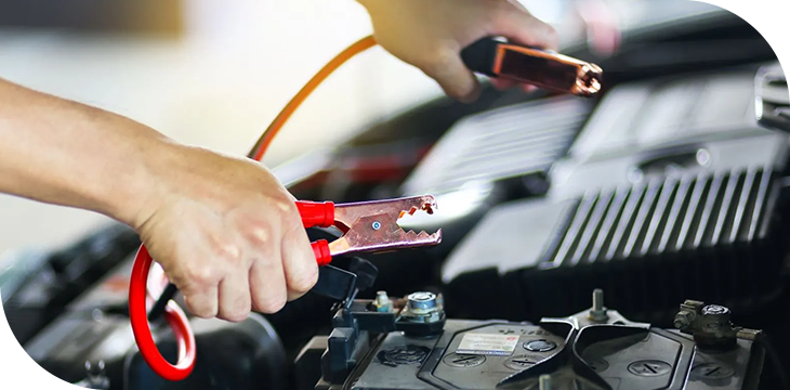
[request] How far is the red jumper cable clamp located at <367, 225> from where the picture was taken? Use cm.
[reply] 76.3 cm
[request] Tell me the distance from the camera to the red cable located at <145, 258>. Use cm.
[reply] 76.1 cm
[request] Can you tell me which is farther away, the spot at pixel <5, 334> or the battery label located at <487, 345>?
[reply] the spot at pixel <5, 334>
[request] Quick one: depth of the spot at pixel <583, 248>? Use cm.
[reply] 96.8 cm
